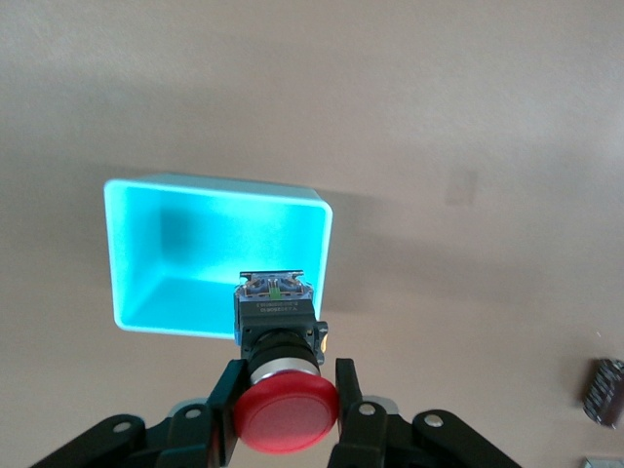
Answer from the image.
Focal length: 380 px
### Which of these is closer to the viewer: the spot at [199, 279] or the spot at [271, 330]? Use a full sentence.
Between the spot at [199, 279] and the spot at [271, 330], the one more in the foreground is the spot at [271, 330].

### Which of these is closer to the viewer: the spot at [253, 119] or the spot at [323, 341]? Use a full sentence.
Between the spot at [253, 119] and the spot at [323, 341], the one more in the foreground is the spot at [323, 341].

### Which of these is closer to the viewer: the spot at [487, 139] or the spot at [450, 435]? Use a full sentence.
Between the spot at [487, 139] and the spot at [450, 435], the one more in the foreground is the spot at [450, 435].

### Camera-to-spot at [501, 88] range? A rough figure will do. Use a full sentence.
The range from the camera to the spot at [501, 88] is 29 cm.

### I want to know how far the spot at [450, 435] is from the spot at [487, 139]. A rough figure will do. Use a full sentence.
A string stretched from the spot at [450, 435] to the spot at [487, 139] would measure 26 cm.

### What distance separates the spot at [199, 279] from the spot at [323, 341]? A rough figure will do. Use a full sentence.
Taking depth into account, the spot at [199, 279] and the spot at [323, 341] are 20 cm apart.

